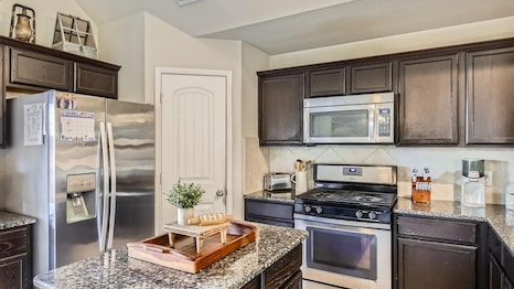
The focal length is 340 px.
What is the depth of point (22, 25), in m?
2.787
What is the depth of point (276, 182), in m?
3.744
